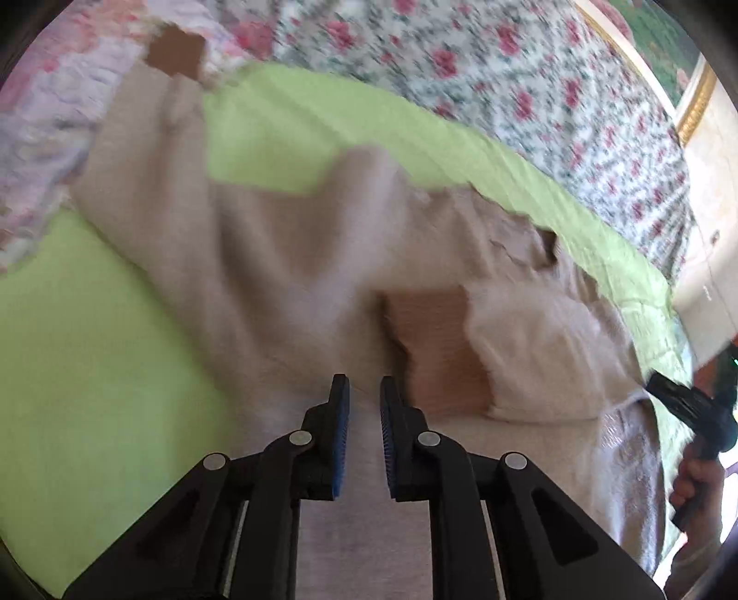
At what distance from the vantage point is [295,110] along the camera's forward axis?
260 millimetres

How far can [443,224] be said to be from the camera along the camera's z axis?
0.25 metres

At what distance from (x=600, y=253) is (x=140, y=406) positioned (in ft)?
2.03

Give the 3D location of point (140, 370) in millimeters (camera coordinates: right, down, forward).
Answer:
(-121, 32, 116)

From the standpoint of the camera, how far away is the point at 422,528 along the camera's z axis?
123mm

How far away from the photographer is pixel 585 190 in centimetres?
36.9

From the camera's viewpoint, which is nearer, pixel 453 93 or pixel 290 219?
pixel 290 219

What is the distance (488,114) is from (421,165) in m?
0.17

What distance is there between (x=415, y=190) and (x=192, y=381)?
25.0 cm

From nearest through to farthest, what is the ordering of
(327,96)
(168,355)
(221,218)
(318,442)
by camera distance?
(318,442)
(168,355)
(221,218)
(327,96)

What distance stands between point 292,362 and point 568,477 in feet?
0.81

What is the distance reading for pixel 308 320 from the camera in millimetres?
155

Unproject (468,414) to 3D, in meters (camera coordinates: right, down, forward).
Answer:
(0.070, 0.069, 0.173)

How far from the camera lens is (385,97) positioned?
314 millimetres

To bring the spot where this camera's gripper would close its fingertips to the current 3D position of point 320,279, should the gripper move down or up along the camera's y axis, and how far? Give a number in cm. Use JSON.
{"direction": "up", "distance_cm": 5.3}

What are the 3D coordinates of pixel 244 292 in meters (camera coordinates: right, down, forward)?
(-0.068, -0.011, 0.151)

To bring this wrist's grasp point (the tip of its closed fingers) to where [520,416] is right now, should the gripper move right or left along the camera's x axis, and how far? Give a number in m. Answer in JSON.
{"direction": "right", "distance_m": 0.115}

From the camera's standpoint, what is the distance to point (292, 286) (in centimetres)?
15.8

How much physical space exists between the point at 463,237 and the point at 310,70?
1.065 feet

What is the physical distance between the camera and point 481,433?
6.62 inches

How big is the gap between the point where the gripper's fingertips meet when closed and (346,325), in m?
0.05

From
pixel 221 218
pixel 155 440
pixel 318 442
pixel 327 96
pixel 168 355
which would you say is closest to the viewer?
pixel 318 442

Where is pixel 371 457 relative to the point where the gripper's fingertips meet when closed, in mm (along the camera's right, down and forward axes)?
(4, 42, 6)

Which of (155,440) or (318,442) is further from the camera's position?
(155,440)

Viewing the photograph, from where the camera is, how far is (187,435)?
0.11 metres

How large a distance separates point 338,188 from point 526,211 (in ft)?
0.90
